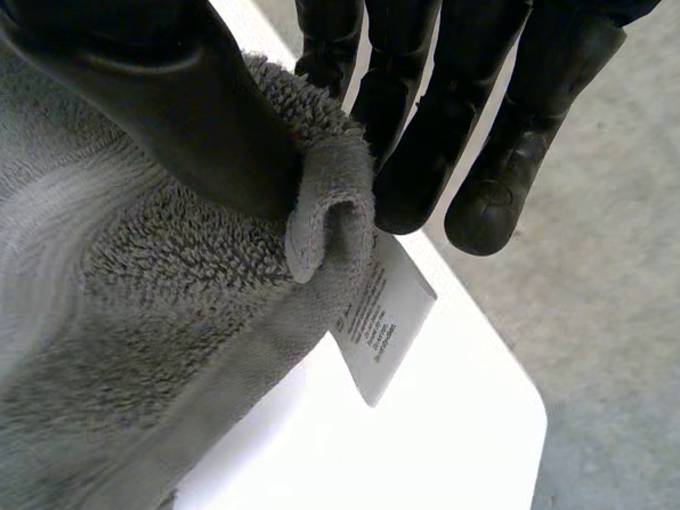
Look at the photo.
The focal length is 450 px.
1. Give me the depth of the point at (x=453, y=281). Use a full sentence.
Along the camera's viewing axis, the point at (x=453, y=281) is 25.7 inches out.
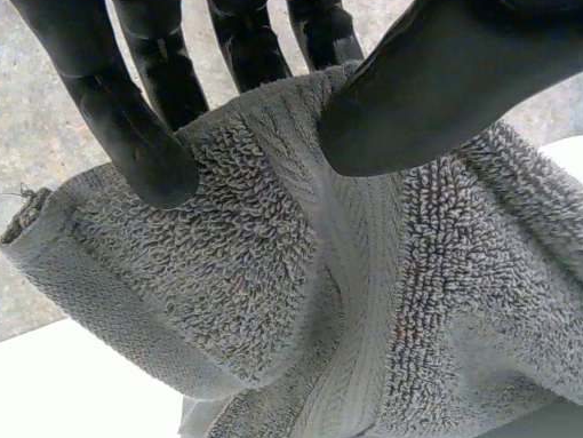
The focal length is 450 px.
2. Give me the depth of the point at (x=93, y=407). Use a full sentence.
Along the camera's viewing axis, the point at (x=93, y=407) is 16.1 inches out.
